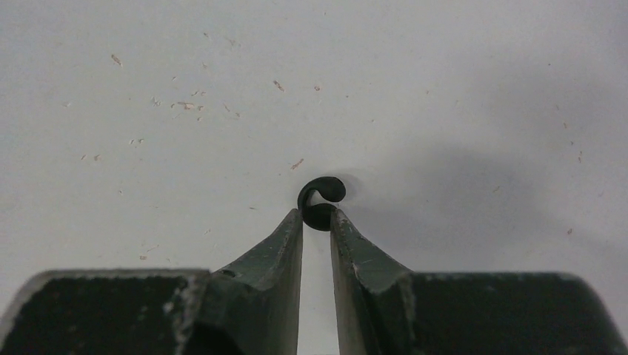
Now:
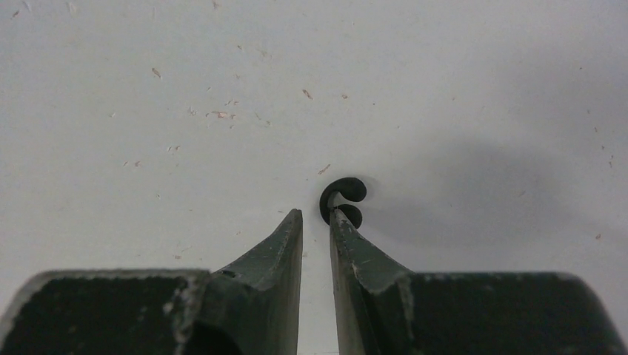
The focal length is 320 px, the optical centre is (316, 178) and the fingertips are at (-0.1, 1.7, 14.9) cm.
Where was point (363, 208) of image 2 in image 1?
[340, 205]
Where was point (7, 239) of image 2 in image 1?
out of view
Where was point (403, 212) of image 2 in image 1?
[382, 210]
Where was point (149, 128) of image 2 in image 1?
[109, 119]
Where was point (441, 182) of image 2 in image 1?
[419, 179]
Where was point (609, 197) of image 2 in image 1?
[579, 192]
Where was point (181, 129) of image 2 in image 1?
[145, 120]
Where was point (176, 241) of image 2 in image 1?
[141, 240]
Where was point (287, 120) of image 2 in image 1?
[258, 113]
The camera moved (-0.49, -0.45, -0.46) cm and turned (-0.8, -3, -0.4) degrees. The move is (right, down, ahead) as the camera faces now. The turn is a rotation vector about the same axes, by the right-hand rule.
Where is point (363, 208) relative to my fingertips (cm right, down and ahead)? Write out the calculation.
Same point in image 1: (340, 205)
Lens distortion: small
Corrected for the turn = (340, 205) rotated by (0.8, 3, 0.4) degrees = (357, 201)
Parallax in y = 201 − 208 = -7 px, too small to triangulate
Estimated depth ≈ 17.1 cm
Right of the camera = (x − centre x) × depth ÷ focal length = (363 − 316) × 17.1 ÷ 320 = 2.5 cm
Down from the camera = (y − centre y) × depth ÷ focal length = (208 − 178) × 17.1 ÷ 320 = 1.6 cm
From the fingertips = (right, down, depth) − fingertips = (2.5, 1.6, 17.1) − (-0.1, 1.7, 14.9) = (2.6, -0.1, 2.2) cm
Between the fingers? maybe
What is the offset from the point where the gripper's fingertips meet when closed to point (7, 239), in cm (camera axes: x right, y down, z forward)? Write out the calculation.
Same point in image 1: out of view, so can't triangulate
Estimated depth ≈ 13.6 cm
Right of the camera ≈ -13.3 cm
Down from the camera ≈ 2.6 cm
From the fingertips = (right, down, depth) − fingertips = (-13.3, 2.6, 13.6) − (-0.1, 1.7, 14.9) = (-13.2, 0.9, -1.3) cm
Between the fingers? no
